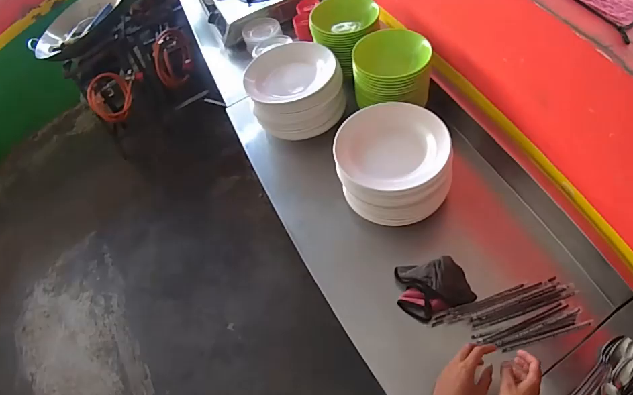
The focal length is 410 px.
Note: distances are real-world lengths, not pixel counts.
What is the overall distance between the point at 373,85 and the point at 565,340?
679 millimetres

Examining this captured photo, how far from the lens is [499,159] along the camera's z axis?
0.880 meters

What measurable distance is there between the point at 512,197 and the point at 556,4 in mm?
432

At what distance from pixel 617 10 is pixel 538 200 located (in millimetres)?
443

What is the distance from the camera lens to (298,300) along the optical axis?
5.113 ft

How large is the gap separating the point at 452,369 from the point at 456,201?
41.4 centimetres

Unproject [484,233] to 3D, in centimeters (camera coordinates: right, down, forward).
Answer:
(34.9, 7.5, 80.8)

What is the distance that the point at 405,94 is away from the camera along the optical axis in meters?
0.926

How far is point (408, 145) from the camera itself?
77.5 centimetres

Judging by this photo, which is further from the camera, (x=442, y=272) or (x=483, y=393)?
(x=442, y=272)

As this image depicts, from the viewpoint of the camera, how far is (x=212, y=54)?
4.549 feet

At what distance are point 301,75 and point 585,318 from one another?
0.826 m

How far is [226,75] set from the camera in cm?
129.0

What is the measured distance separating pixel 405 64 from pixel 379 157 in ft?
0.782

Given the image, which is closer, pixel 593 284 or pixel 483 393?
pixel 483 393

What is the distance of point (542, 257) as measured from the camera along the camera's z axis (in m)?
0.737

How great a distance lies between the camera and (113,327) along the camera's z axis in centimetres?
177.2

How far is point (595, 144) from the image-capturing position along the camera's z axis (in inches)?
22.66

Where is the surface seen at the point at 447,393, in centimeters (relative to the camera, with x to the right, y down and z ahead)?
(18.2, 29.0, 53.3)

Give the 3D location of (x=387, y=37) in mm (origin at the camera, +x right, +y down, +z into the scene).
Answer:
(144, -357, 856)
